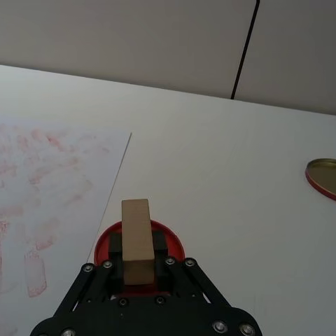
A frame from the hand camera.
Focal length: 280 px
how long the wooden stamp at x=137, y=238 is? Reply in plain English.
=> Approximately 2.1 inches.
Camera-to-wooden stamp at x=137, y=238 range? Reply in plain English.
=> Roughly 6.4 inches.
What gripper opening do I need for the wooden stamp at x=137, y=238? Reply in plain English.
=> I'd estimate 0.7 inches.
